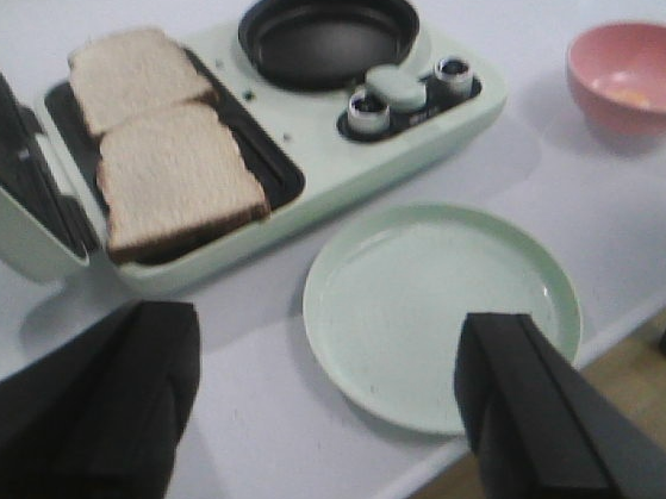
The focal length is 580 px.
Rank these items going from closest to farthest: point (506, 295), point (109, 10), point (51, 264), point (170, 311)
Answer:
point (170, 311) < point (51, 264) < point (506, 295) < point (109, 10)

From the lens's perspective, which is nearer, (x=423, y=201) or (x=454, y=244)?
(x=454, y=244)

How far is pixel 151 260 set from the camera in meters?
0.392

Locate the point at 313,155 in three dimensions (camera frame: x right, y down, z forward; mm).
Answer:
(-15, -72, 445)

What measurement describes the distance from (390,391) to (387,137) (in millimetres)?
190

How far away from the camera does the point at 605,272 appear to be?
17.18 inches

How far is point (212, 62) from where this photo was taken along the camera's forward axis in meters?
0.525

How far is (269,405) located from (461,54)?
1.121 feet

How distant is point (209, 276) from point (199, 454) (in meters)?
0.132

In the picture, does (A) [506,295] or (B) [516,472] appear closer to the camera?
(B) [516,472]

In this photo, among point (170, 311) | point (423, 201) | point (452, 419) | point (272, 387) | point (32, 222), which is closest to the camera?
point (170, 311)

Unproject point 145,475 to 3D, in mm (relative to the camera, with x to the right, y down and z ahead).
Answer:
(-25, 31, 82)

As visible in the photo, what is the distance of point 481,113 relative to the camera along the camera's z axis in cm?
46.6

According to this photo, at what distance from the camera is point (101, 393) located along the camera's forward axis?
87 mm

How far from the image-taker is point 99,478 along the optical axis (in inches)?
2.90

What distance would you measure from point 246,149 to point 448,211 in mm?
167

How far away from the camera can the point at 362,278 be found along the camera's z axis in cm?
43.8

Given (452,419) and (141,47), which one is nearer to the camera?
(452,419)

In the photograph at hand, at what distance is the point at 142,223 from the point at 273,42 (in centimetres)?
25.0

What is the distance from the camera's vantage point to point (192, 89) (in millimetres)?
482

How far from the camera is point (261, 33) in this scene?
0.550 m

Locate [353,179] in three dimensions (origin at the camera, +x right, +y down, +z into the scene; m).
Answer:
(0.015, -0.052, 0.433)

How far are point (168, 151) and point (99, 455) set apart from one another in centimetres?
38.3
